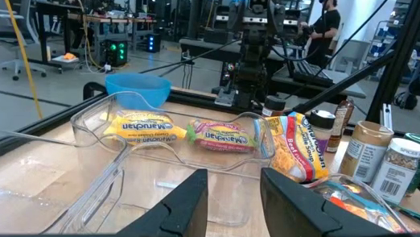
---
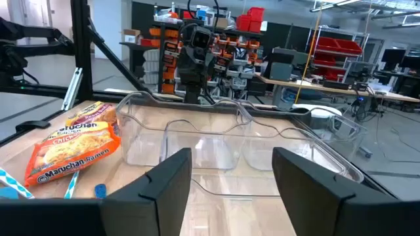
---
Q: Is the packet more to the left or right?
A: Left
